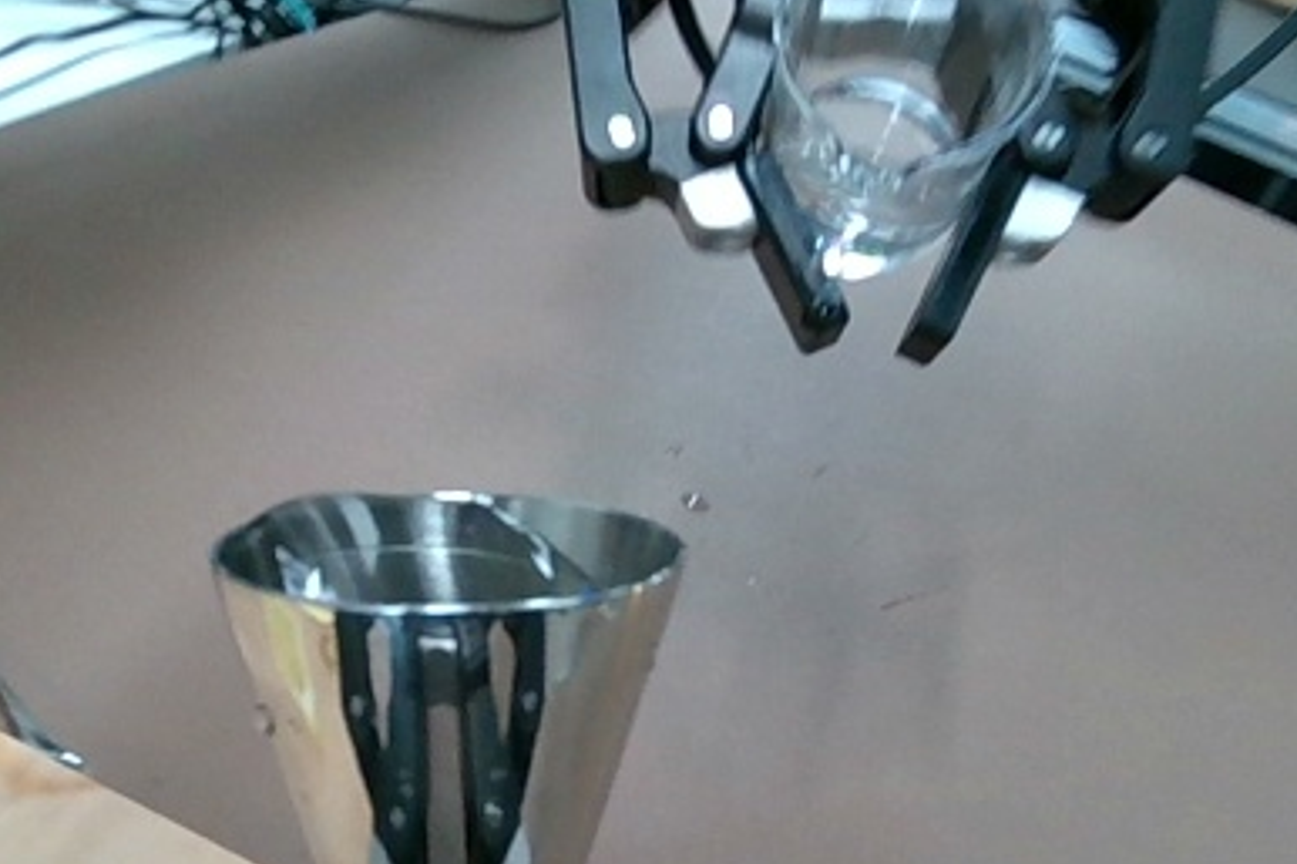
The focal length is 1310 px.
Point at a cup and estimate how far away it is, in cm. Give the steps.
Location: (915, 25)
Edge pixels: (783, 7), (992, 154)
Size in pixels = √((992 − 783)² + (154 − 7)²) = 256 px
True size ≈ 5.1 cm
Depth = focal length × true size / size in pixels = 1310 × 5.1 / 256 = 26.1 cm
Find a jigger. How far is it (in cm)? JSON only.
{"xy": [445, 647], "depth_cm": 10.7}
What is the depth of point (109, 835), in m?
0.257
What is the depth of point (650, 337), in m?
0.549
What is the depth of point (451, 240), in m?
0.567
